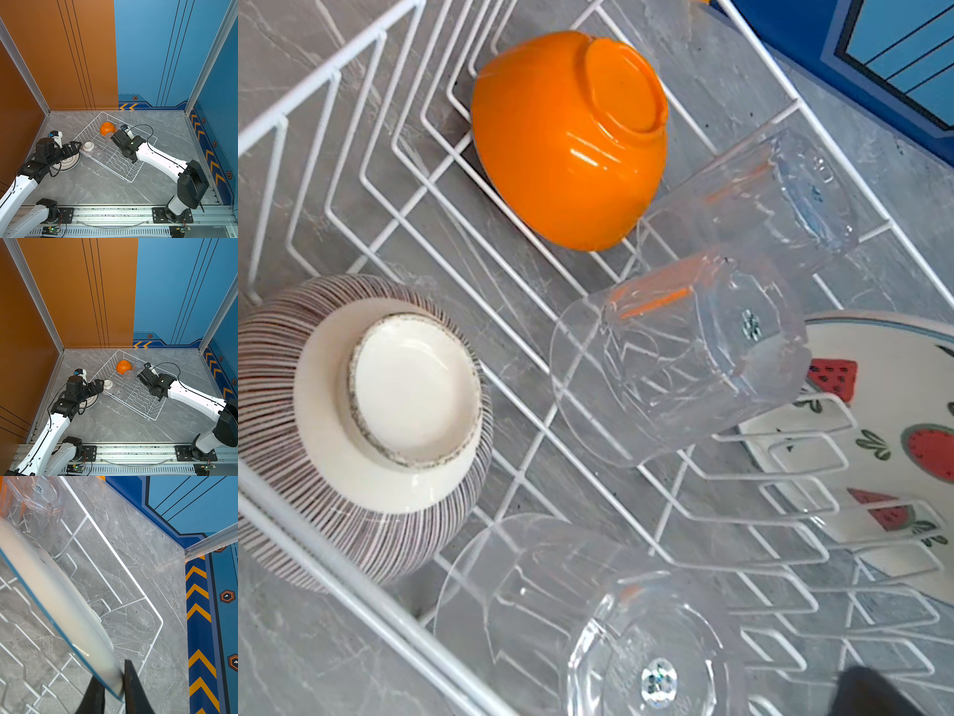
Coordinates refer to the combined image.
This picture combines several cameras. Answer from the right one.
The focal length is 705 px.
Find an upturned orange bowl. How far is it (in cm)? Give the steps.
Position in the image: (567, 138)
Edge pixels: (468, 107), (665, 166)
Apparent span = √((665 - 468)² + (166 - 107)²) = 206 px
True span ≈ 10.3 cm
Depth = focal length × true span / apparent span = 705 × 10.3 / 206 = 35.3 cm
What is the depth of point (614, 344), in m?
0.320
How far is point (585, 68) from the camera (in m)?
0.337
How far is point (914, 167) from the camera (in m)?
0.727
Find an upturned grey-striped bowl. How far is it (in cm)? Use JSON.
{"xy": [361, 421], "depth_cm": 21.5}
